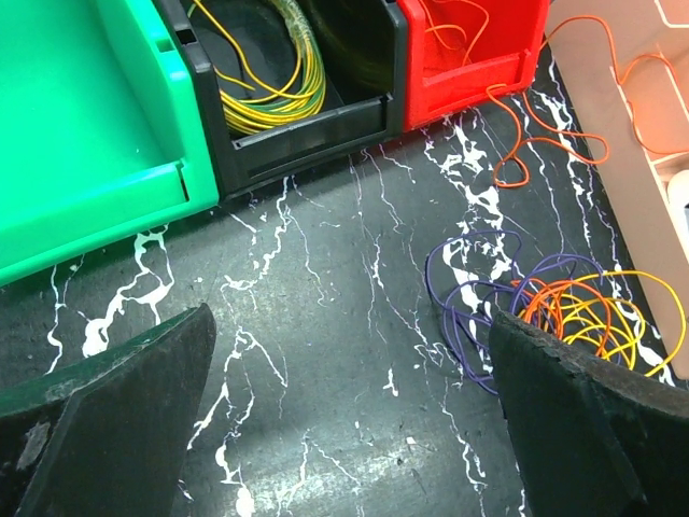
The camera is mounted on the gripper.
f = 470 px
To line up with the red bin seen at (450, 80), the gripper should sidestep right.
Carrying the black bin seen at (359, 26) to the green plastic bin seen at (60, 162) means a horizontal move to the left in the frame.
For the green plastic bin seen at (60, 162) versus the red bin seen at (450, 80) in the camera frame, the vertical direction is down.
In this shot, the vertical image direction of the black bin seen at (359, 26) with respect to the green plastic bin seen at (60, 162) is up.
